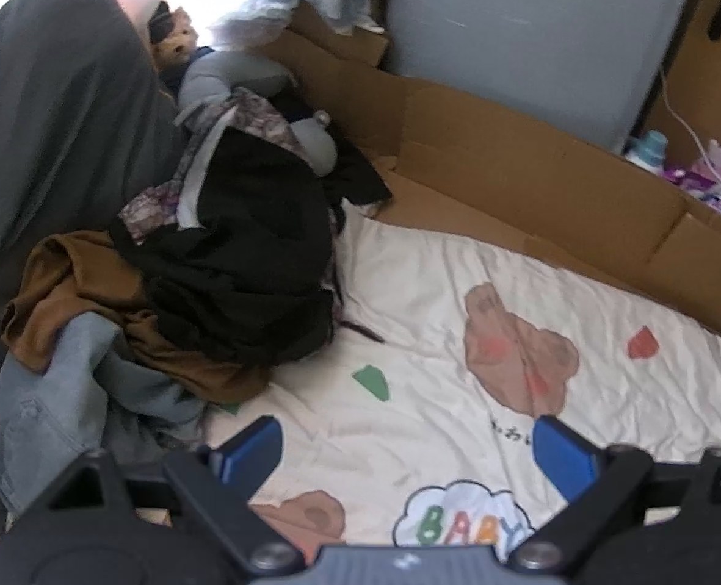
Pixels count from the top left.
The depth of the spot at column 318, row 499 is 496 mm.
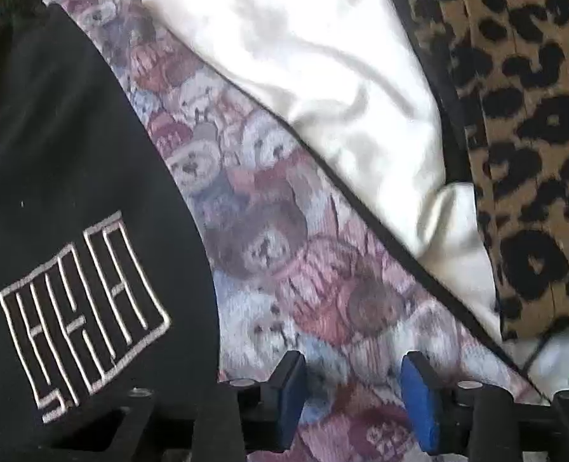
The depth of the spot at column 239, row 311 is 188 mm.
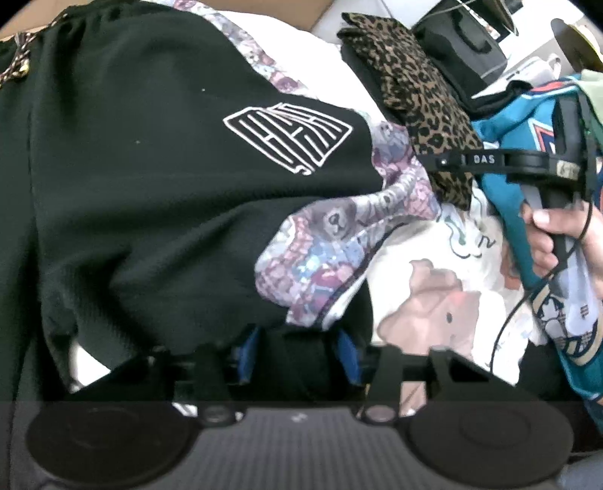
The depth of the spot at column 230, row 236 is 147 mm.
